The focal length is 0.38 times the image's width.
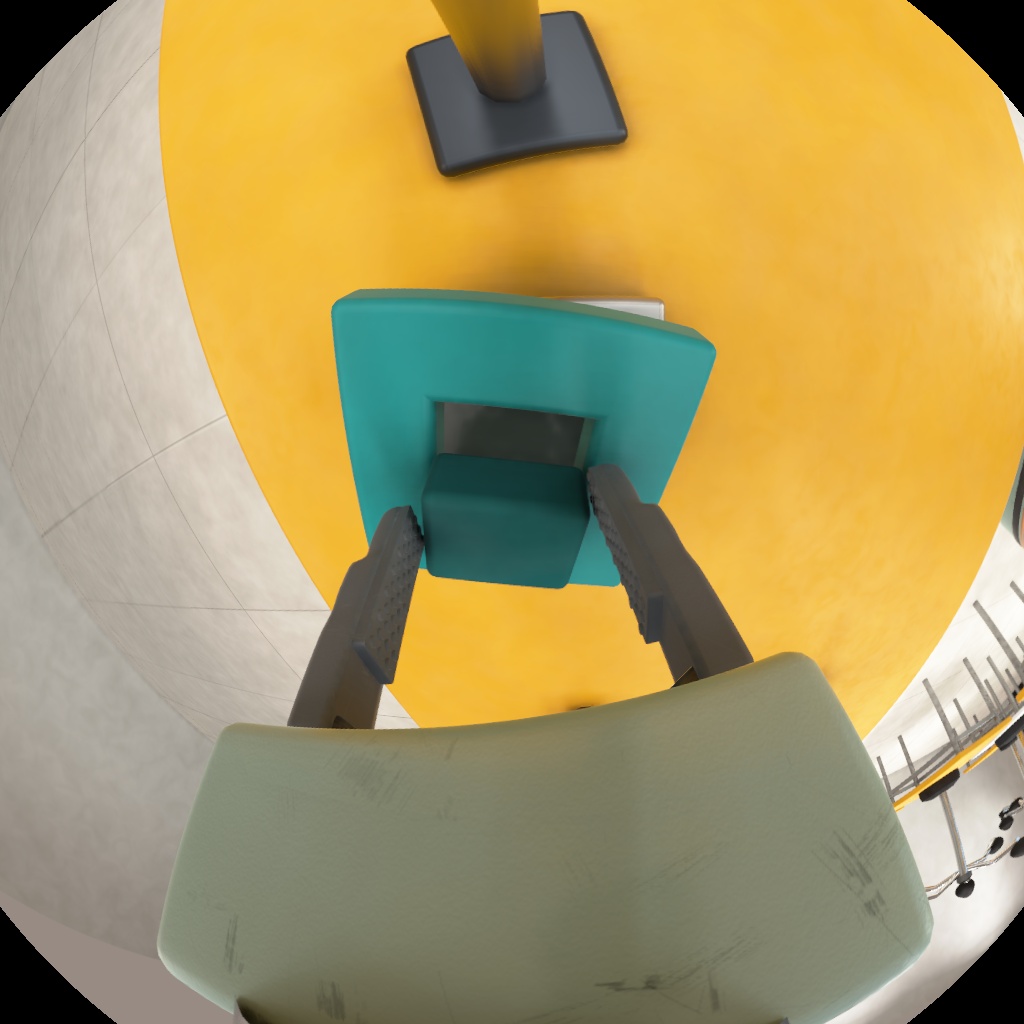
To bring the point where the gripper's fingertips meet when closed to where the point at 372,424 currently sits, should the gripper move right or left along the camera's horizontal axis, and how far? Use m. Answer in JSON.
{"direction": "left", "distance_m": 0.044}

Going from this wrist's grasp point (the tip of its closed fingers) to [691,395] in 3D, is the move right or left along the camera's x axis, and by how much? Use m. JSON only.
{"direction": "right", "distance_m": 0.060}

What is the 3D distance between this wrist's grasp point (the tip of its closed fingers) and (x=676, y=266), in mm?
157

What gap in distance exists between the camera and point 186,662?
7.638ft

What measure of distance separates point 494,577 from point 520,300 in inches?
3.58

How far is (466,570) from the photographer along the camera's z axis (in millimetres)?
132

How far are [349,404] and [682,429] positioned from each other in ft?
0.36

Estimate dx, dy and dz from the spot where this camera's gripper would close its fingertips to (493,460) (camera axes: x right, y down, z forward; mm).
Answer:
(-3, -11, -8)

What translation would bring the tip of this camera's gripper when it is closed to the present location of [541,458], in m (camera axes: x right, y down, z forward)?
(0.018, -0.021, 0.058)

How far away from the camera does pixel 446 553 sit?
0.415 feet

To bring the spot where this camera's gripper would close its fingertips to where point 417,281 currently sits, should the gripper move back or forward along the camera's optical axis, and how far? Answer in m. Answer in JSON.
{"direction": "forward", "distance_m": 0.051}

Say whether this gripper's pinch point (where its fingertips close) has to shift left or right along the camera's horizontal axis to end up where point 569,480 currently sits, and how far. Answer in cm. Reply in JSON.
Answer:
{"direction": "right", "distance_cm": 2.2}

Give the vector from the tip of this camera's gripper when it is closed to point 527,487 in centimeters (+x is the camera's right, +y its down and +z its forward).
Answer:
(0.8, -0.2, -1.6)

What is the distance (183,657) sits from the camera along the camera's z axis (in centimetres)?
228.5

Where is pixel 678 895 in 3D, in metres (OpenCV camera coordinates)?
(0.014, 0.032, 0.019)

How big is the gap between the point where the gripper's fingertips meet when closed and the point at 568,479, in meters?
0.03

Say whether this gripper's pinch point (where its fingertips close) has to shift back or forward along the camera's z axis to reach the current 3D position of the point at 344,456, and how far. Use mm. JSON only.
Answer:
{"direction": "forward", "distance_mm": 116}

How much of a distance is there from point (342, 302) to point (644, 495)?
12.2 cm

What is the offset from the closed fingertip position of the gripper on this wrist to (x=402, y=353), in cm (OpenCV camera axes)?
(-2.9, -4.2, -2.8)

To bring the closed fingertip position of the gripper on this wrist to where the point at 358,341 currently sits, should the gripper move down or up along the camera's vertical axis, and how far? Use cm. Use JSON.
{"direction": "up", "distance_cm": 4.6}
